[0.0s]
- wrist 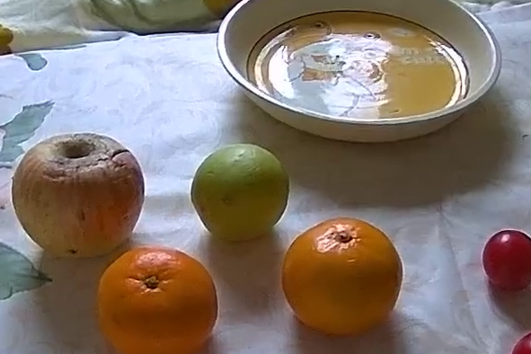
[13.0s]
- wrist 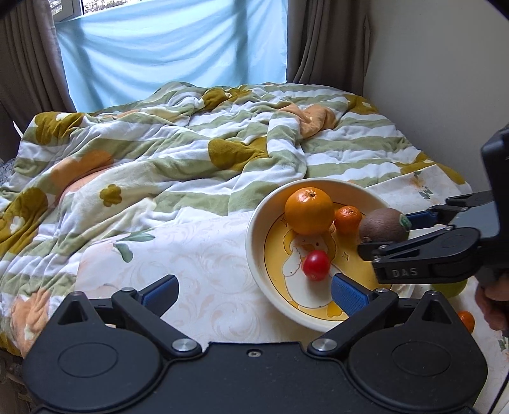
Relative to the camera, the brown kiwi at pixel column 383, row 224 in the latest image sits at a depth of 0.211 meters.
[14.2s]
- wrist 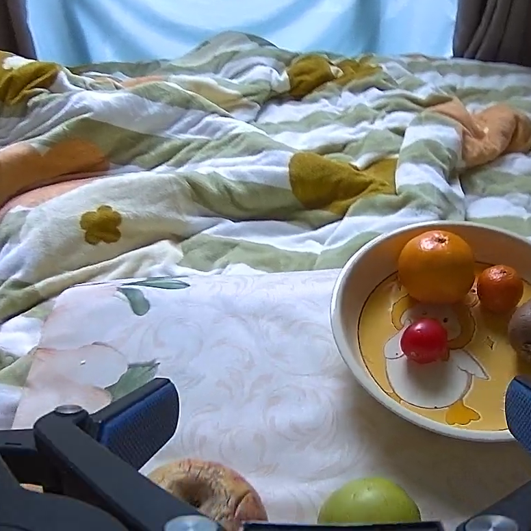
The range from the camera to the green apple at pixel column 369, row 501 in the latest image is 0.228 meters.
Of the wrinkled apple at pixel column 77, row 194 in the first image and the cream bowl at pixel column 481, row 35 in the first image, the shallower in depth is the wrinkled apple.
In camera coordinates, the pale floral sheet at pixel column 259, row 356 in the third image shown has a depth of 0.347 meters.
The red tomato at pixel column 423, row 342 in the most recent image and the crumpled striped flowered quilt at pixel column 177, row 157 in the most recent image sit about 0.653 meters from each other.
